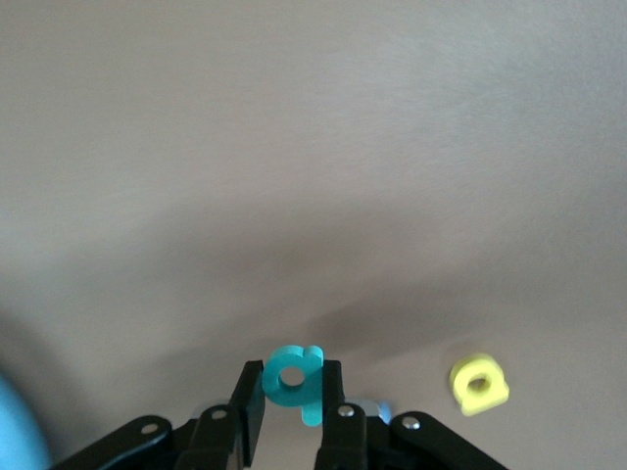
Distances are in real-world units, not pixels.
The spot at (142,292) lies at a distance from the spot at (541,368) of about 205 millimetres.
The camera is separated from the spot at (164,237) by 183 millimetres.
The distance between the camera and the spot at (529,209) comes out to 177 millimetres.
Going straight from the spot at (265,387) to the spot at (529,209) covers 144 millimetres.
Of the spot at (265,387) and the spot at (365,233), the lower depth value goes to the spot at (265,387).
